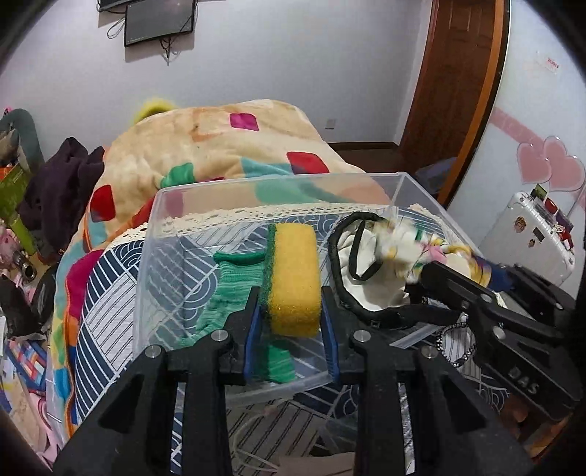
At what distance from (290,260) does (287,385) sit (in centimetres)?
6.3

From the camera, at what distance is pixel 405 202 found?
0.231 m

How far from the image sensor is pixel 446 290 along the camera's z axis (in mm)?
104

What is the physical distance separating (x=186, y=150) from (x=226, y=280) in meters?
0.463

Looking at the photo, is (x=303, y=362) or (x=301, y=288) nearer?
(x=301, y=288)

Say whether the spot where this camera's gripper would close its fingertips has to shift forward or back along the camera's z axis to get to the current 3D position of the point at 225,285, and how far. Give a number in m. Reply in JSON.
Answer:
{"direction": "forward", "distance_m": 0.028}

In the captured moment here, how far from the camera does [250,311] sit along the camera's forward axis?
0.305 feet

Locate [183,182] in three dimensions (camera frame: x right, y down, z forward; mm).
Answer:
(-232, -116, 428)

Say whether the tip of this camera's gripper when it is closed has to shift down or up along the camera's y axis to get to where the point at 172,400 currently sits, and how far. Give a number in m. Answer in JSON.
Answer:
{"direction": "down", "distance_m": 0.023}

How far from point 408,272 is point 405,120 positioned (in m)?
2.274

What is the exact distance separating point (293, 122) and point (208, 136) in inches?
11.37

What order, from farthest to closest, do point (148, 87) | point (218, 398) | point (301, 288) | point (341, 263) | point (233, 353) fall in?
point (148, 87), point (341, 263), point (301, 288), point (233, 353), point (218, 398)

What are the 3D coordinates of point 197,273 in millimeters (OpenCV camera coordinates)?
(-88, 33, 192)

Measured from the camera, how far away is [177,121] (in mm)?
525

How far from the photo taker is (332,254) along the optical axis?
7.54 inches

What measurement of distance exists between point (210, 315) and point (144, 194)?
428 mm

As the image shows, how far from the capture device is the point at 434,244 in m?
0.137

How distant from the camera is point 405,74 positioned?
4.806ft

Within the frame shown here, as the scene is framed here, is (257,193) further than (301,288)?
Yes

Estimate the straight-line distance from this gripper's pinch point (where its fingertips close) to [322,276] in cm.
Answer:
8.0

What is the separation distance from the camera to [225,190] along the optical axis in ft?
0.608

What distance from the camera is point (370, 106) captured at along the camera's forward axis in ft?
5.341

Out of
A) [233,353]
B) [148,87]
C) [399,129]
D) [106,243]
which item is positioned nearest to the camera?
[233,353]

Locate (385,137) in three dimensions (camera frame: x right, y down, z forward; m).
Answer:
(0.919, -0.998, 1.974)

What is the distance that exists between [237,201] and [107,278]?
0.161 meters

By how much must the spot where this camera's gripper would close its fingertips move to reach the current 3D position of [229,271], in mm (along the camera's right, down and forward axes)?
(-48, -9, 35)

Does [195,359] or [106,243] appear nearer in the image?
[195,359]
